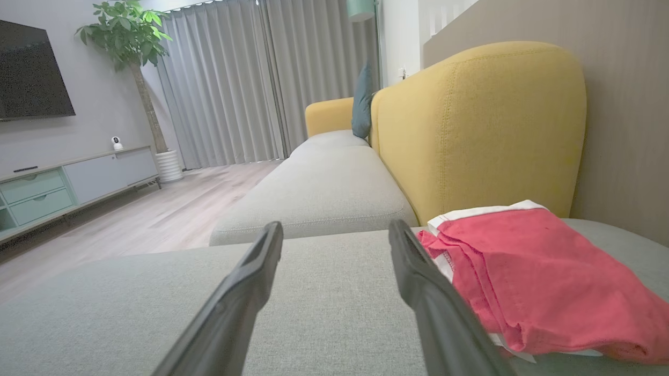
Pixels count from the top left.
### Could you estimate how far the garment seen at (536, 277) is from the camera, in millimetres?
199 mm.

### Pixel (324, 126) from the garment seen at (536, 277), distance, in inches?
112.2 in.

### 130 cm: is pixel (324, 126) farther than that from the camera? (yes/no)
Yes.

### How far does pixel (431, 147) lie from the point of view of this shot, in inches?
23.0 in.

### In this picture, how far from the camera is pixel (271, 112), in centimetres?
373.5 cm.

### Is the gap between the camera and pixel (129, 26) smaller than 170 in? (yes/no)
Yes.

